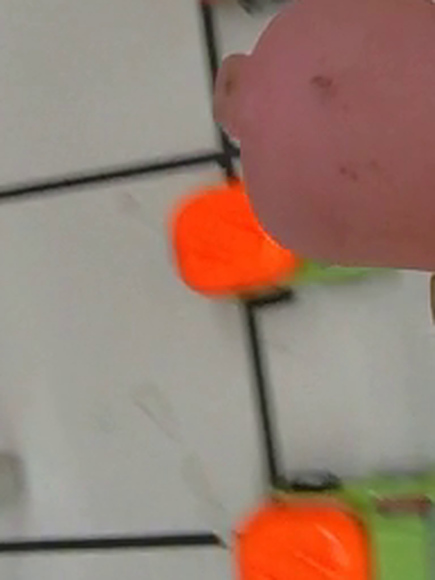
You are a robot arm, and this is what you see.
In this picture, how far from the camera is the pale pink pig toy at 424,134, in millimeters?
82 mm
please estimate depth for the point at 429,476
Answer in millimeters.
225 mm
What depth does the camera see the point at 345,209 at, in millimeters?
86 mm
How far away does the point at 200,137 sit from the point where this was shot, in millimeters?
242 mm
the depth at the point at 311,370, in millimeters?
238 mm
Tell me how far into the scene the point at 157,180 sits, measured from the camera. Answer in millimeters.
246 mm
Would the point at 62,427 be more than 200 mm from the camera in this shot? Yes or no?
yes
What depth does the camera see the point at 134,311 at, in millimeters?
250 mm
